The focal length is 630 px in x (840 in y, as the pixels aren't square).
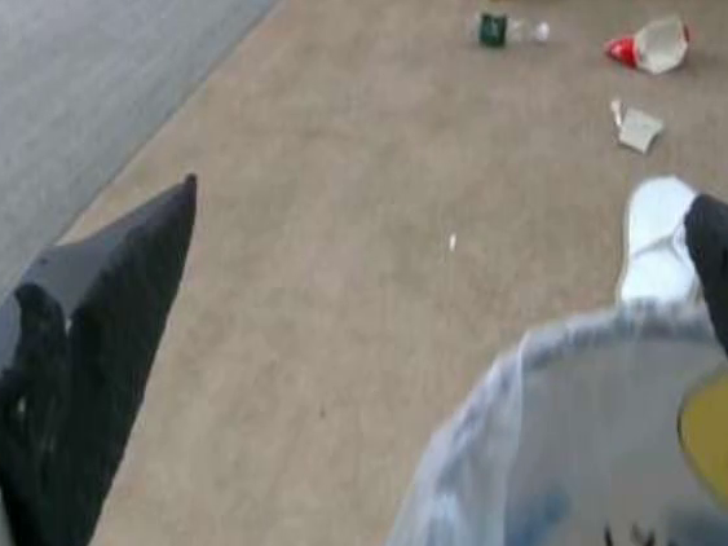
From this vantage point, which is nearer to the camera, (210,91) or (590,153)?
(590,153)

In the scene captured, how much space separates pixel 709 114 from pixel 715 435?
843 millimetres

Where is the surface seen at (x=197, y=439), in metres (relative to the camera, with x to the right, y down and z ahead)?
(-0.170, 0.128, 0.671)

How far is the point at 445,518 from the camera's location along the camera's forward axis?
266 millimetres

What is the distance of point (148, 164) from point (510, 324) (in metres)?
0.664

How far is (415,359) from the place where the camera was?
28.18 inches

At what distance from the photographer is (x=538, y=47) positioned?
1.275 metres

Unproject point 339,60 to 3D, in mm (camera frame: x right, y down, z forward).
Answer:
(-49, -337, 1323)

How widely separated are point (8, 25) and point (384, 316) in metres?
1.440

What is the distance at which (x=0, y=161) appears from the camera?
3.758 ft

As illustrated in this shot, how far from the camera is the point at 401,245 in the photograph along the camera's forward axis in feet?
2.817

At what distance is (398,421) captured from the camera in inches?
25.91

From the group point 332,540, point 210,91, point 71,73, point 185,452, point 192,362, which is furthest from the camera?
point 71,73

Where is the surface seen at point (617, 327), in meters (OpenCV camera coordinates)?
(0.133, 0.021, 0.327)

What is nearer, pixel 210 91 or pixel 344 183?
pixel 344 183

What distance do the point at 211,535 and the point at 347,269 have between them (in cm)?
32.3

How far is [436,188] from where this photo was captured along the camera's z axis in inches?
37.29

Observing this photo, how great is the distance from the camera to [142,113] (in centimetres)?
123.3

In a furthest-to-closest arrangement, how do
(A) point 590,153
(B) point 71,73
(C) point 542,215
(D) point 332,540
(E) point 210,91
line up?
(B) point 71,73 → (E) point 210,91 → (A) point 590,153 → (C) point 542,215 → (D) point 332,540

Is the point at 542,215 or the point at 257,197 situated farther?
the point at 257,197

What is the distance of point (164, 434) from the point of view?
0.678 meters

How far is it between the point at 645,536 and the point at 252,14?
1427mm

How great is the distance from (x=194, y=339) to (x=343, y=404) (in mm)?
208
